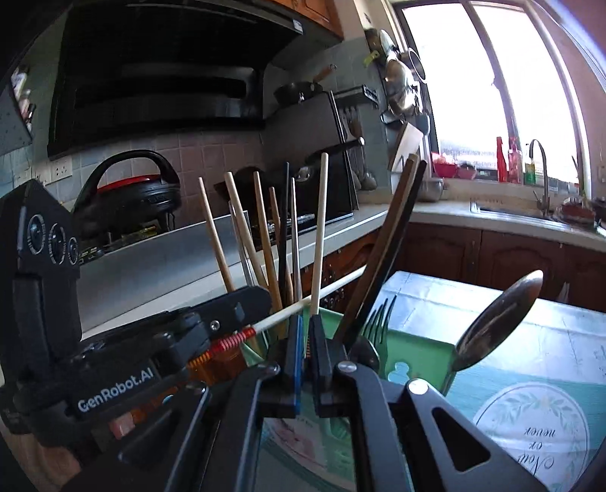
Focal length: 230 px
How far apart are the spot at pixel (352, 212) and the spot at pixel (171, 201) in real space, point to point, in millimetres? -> 597 mm
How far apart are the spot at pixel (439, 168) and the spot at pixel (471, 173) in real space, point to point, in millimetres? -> 200 mm
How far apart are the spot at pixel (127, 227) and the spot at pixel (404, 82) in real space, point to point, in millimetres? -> 1160 mm
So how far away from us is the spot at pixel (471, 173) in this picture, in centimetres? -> 98.7 cm
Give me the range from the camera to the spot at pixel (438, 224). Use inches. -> 28.3 in
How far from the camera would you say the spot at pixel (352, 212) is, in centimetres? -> 81.4 cm
